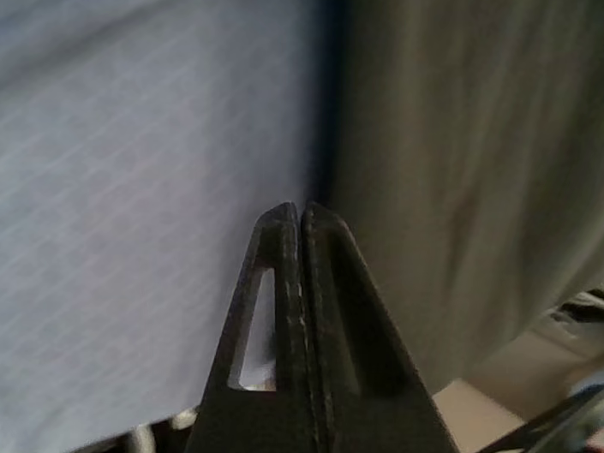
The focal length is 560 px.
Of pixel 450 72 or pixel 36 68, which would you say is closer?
pixel 36 68

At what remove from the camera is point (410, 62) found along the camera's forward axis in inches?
6.24

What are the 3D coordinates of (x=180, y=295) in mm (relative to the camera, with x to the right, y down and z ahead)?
(-36, 21, 164)

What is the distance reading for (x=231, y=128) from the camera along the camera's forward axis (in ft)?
0.49

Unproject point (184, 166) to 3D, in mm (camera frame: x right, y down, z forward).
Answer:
(-31, -16, 147)

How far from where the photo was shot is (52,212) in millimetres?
129

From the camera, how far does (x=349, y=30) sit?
15.2cm

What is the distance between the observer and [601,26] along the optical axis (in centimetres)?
20.5

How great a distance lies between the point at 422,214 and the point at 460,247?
0.03 meters

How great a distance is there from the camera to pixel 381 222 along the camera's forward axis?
0.557 ft

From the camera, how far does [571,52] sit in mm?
202

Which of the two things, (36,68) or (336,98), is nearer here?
(36,68)

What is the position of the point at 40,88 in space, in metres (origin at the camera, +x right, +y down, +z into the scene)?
(-0.057, -0.030, 0.117)

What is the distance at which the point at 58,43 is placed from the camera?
0.377ft

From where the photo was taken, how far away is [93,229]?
0.14m

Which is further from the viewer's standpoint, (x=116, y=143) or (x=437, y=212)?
(x=437, y=212)

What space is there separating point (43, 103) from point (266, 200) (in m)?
0.07

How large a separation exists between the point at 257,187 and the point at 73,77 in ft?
0.20

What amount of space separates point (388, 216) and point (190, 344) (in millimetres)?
73

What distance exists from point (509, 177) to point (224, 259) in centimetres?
10.7

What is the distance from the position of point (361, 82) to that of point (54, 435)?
5.39 inches
